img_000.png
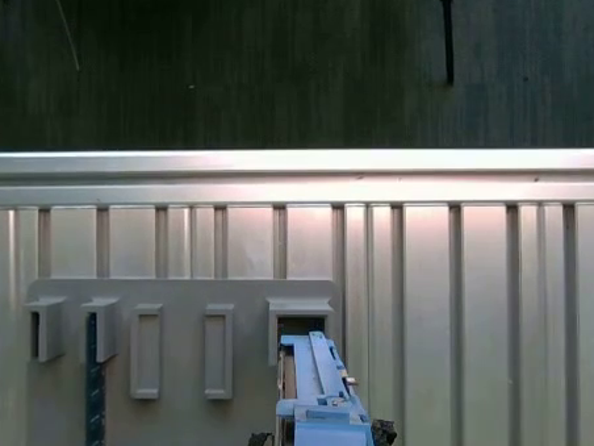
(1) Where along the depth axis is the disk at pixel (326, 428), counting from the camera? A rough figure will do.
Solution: The camera is 128 millimetres from the disk at pixel (326, 428).
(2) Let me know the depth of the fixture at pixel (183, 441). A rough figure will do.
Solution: Looks like 333 millimetres.
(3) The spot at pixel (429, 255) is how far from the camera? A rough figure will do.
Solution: I'd estimate 354 millimetres.
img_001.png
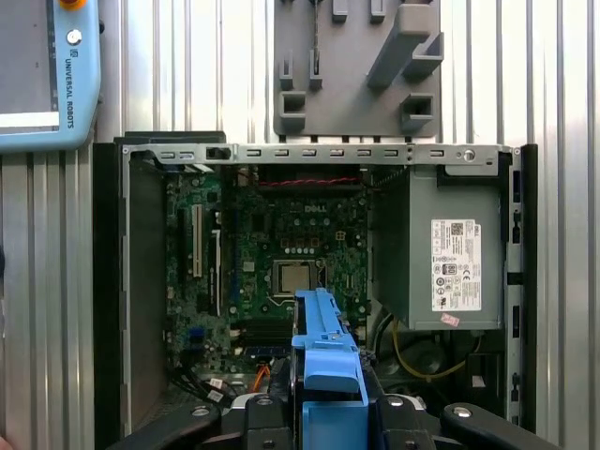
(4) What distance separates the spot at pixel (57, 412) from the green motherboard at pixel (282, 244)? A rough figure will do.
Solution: approx 358 millimetres
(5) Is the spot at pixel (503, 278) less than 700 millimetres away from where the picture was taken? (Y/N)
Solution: Y
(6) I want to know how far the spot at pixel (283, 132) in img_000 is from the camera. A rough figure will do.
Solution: Estimated at 1174 millimetres.
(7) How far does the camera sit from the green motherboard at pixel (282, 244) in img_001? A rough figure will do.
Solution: Estimated at 446 millimetres.
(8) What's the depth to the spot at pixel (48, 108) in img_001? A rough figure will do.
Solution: 426 millimetres.
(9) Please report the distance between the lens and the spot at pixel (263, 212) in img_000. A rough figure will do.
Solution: Somewhere near 351 millimetres.
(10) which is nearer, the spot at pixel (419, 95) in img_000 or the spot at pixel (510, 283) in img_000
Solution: The spot at pixel (510, 283) in img_000 is closer.
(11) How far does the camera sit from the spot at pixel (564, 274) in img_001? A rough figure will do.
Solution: It's roughly 472 millimetres from the lens.
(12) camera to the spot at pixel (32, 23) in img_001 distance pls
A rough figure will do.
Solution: The camera is 429 millimetres from the spot at pixel (32, 23) in img_001.
